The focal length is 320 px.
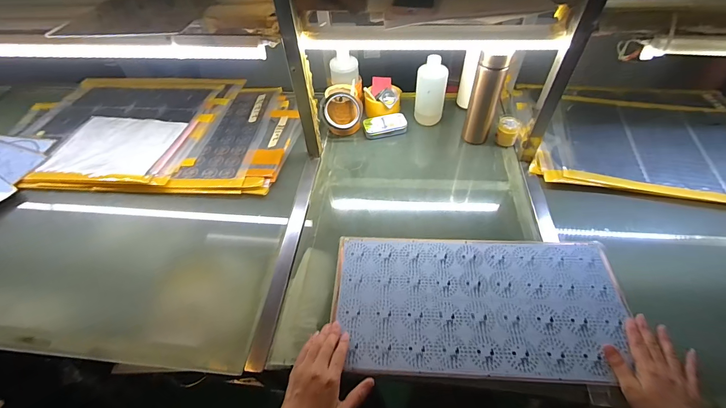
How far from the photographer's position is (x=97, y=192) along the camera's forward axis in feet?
2.575

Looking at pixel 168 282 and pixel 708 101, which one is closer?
pixel 168 282

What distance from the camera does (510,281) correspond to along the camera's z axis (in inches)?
22.48

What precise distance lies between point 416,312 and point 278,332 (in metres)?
0.234

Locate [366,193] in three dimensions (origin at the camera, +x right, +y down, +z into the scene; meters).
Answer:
(0.008, -0.024, 0.739)

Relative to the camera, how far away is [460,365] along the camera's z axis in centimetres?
49.0

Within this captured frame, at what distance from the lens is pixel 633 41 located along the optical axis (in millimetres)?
579

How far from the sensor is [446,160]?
3.217ft

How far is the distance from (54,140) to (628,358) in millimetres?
1383

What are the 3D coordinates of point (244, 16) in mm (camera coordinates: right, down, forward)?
(-229, -363, 625)

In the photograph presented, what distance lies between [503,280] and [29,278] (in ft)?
3.122

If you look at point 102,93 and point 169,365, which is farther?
point 102,93

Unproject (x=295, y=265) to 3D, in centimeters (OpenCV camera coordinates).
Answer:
(-12.9, 11.7, 62.1)

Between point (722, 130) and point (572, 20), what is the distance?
594mm

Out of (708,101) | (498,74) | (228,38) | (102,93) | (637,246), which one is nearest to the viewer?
(228,38)

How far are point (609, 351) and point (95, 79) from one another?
163.3cm

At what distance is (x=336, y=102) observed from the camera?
31.65 inches

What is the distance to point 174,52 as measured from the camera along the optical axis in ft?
2.025

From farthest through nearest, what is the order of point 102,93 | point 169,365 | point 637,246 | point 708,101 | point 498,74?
point 102,93, point 708,101, point 637,246, point 498,74, point 169,365

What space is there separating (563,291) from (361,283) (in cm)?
34.9

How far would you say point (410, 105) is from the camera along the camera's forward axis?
89.5 cm

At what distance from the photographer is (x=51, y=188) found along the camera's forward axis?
0.810 metres

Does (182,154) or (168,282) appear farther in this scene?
(182,154)
